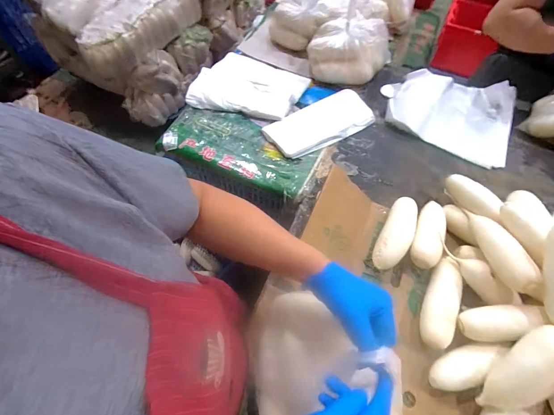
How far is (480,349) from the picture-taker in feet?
1.60

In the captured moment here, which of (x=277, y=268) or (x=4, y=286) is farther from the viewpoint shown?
(x=277, y=268)

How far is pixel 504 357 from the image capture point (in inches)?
17.96

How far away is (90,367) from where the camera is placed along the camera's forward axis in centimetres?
18.1

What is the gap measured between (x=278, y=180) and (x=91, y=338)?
0.57 meters

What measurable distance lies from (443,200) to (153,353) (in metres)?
0.73

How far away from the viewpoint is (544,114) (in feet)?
2.58

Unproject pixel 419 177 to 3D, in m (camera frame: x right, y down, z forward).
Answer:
(0.378, -0.079, 0.735)

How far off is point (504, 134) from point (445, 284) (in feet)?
1.85

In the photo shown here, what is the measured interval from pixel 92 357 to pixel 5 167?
130mm

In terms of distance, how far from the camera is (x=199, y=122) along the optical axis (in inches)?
31.67

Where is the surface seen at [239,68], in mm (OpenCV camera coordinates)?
(-120, -447, 895)

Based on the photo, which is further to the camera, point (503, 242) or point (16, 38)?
point (16, 38)

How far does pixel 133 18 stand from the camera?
1.43 m

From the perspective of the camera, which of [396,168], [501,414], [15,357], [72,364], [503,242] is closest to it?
[15,357]

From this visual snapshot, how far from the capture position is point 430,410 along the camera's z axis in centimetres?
48.5

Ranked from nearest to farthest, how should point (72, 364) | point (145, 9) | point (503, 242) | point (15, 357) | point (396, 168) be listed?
point (15, 357) → point (72, 364) → point (503, 242) → point (396, 168) → point (145, 9)

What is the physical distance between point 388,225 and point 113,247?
0.53 meters

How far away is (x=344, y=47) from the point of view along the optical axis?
0.83 meters

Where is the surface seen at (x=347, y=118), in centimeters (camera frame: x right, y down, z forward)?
(20.4, -25.7, 80.4)

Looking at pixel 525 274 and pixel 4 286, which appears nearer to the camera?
pixel 4 286

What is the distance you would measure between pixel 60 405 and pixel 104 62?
161.9 centimetres

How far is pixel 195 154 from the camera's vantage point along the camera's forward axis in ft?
2.45
